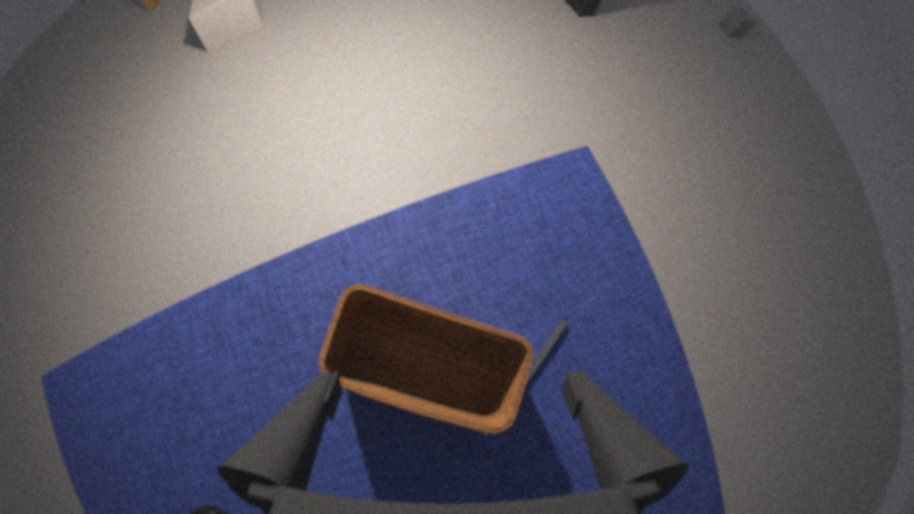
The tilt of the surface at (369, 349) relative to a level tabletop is 0 degrees.
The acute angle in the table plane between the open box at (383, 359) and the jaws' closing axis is 18 degrees.
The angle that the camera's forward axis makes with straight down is 15 degrees.
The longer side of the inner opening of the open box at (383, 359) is 7.0 inches.
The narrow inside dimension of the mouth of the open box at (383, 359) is 3.4 inches.
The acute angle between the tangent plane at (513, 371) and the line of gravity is 0 degrees.
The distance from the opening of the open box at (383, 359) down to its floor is 3.3 inches.
